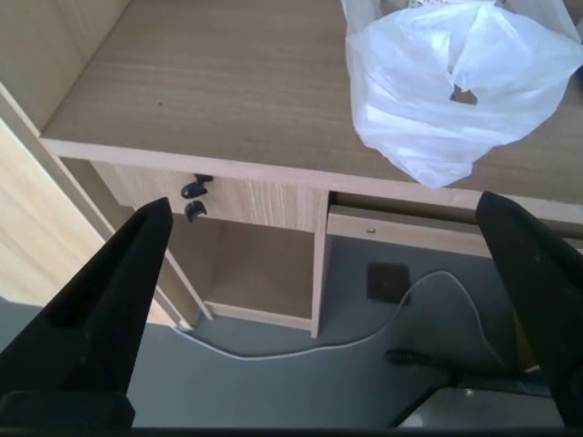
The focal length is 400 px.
Distance from the spot at pixel (443, 318) to the bag near (456, 84) in centimetres?
82 cm.

Judge whether the spot at pixel (333, 283) lies more than 200 cm away from the camera. Answer yes or no.
No.

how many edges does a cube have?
12 edges

Does the camera see the spot at pixel (439, 215) at a greater distance than the bag near (456, 84)? Answer yes or no.
Yes.

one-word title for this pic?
Workspace

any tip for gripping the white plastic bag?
Pinch the gathered plastic gently and lift slowly so it doesn't tear or spill.

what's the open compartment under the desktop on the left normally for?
storing things

